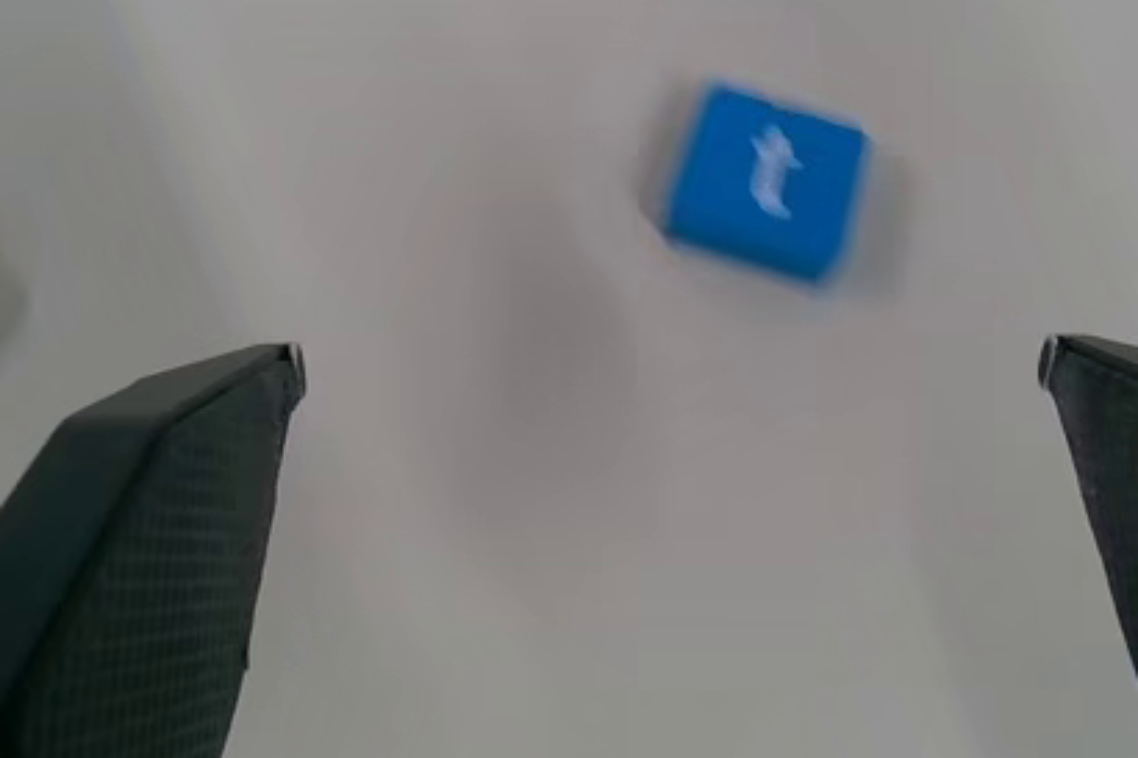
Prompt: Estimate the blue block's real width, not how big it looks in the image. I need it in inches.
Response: About 1.2 in.

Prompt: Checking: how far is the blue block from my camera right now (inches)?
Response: I'd say 7.7 in.

